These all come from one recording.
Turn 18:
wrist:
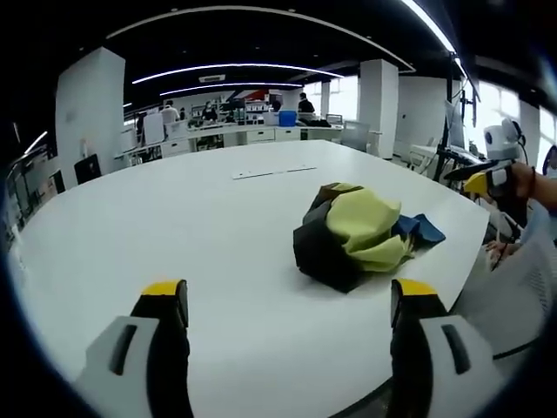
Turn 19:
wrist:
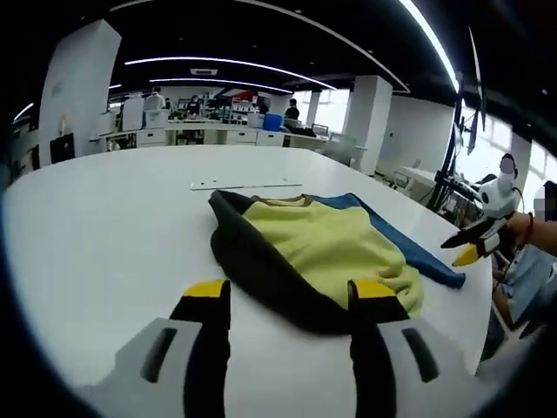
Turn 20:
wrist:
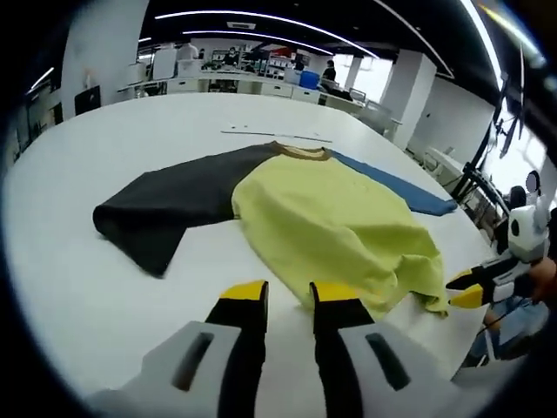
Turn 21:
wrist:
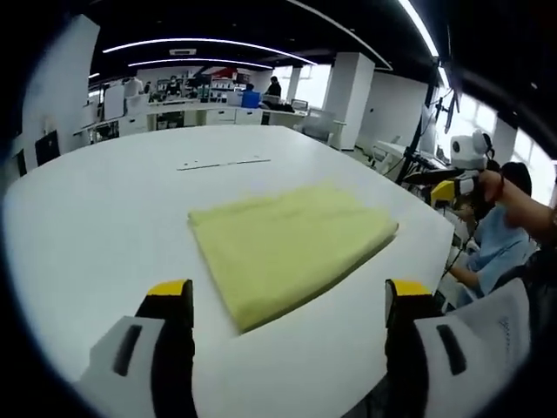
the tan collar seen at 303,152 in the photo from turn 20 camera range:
36.4 cm
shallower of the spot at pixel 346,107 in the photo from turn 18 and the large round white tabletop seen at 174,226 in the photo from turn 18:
The large round white tabletop seen at 174,226 in the photo from turn 18
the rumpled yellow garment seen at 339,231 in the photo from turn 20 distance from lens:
16.6 cm
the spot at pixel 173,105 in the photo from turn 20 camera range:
51.0 cm
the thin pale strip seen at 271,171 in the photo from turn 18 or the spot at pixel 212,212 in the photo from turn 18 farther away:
The thin pale strip seen at 271,171 in the photo from turn 18
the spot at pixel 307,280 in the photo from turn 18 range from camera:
21.8 cm
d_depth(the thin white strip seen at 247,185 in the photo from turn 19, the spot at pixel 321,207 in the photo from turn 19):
8.5 cm
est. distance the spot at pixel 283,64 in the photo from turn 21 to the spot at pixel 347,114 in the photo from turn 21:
395.1 cm
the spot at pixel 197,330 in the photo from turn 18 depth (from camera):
14.5 cm
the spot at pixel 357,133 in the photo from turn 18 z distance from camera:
274.4 cm
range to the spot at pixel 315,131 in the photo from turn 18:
319.7 cm
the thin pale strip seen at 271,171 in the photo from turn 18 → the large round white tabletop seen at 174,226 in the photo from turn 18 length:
36.2 cm
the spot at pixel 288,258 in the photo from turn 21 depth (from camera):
25.7 cm
